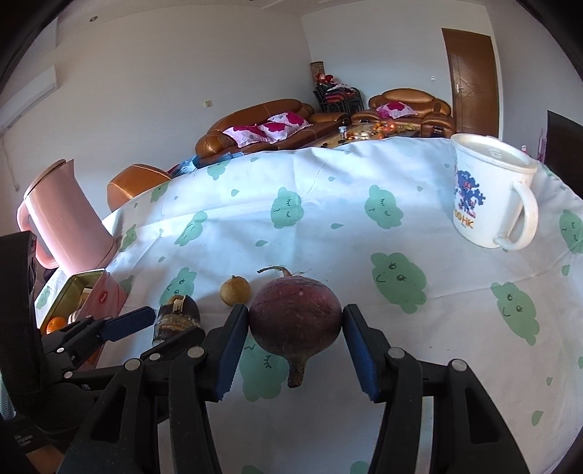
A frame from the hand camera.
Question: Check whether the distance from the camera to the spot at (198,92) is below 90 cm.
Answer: No

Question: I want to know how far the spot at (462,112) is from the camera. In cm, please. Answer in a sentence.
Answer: The distance between the lens and the spot at (462,112) is 231.6 cm.

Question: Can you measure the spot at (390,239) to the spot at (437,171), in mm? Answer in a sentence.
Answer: Between the spot at (390,239) and the spot at (437,171), the distance is 131 mm.

